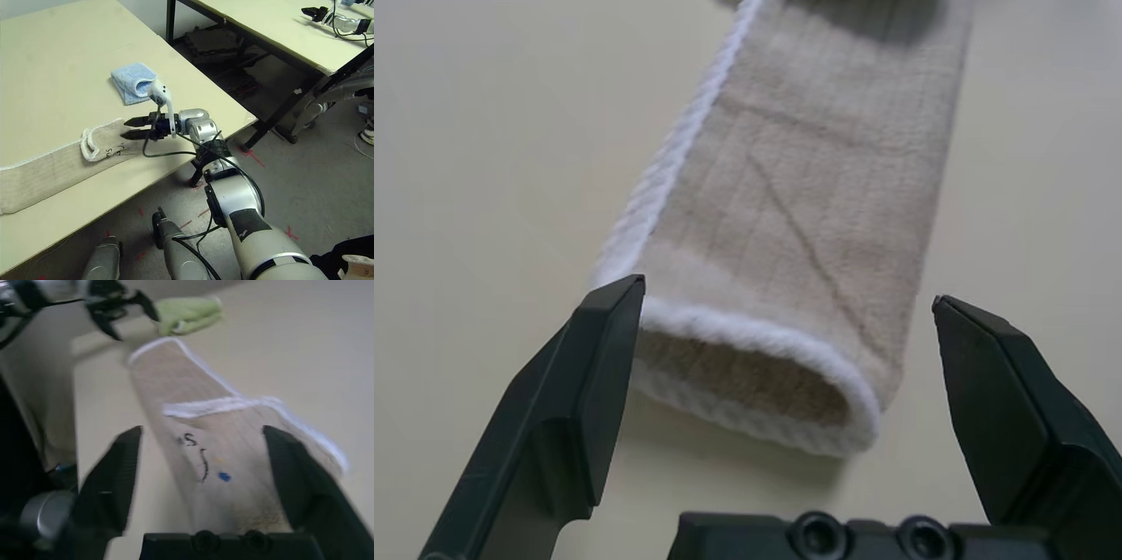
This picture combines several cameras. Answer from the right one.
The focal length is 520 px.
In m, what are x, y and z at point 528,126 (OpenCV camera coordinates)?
(-0.105, -0.073, 0.246)

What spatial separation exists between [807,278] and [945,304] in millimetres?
77

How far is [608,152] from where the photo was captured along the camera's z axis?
0.784 feet

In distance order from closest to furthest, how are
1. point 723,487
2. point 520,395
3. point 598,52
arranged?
point 520,395 < point 723,487 < point 598,52

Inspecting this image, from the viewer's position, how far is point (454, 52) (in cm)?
26.8

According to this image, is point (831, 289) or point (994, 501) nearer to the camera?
point (994, 501)

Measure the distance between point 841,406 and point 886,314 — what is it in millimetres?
39

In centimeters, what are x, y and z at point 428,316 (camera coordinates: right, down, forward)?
(-12.7, 1.5, 20.4)

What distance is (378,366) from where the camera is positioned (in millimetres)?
195

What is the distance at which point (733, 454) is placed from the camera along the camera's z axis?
0.620ft

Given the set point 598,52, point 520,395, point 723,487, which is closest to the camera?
point 520,395

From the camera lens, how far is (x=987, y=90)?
10.10 inches

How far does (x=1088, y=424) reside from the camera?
79 mm

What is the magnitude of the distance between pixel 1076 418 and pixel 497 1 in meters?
0.325

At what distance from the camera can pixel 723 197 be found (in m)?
0.211

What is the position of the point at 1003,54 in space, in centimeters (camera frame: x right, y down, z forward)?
(13.4, -11.8, 26.8)

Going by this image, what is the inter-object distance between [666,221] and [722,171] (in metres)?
0.032

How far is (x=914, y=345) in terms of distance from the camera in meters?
0.201

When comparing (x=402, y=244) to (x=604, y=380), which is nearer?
(x=604, y=380)

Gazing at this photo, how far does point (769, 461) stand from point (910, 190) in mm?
123

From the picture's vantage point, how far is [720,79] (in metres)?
0.240

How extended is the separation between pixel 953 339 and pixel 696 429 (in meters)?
0.111

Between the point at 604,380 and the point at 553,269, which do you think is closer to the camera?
the point at 604,380
